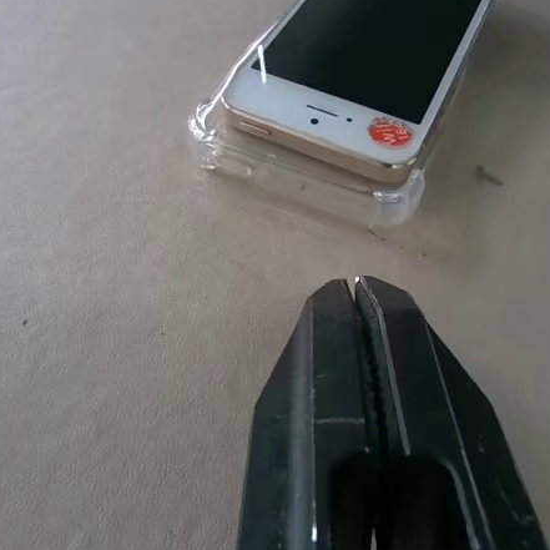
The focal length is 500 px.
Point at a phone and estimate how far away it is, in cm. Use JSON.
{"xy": [349, 82], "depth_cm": 13.0}
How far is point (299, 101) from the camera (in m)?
0.125
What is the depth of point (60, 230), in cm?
12.5
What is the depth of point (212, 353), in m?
0.111
